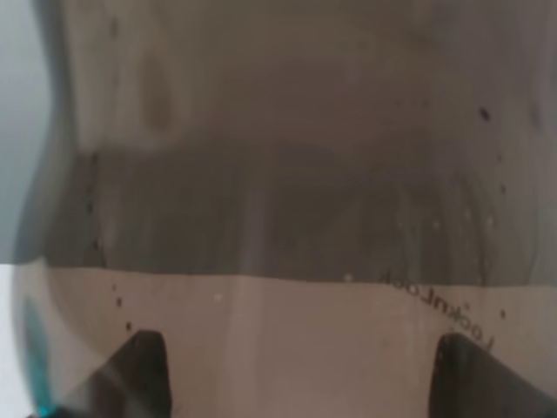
Looking through the camera, pixel (20, 91) is about 350 mm away.
The distance from the camera to pixel (10, 30) is 337 mm.
The camera depth at pixel (16, 16) is 334 mm.
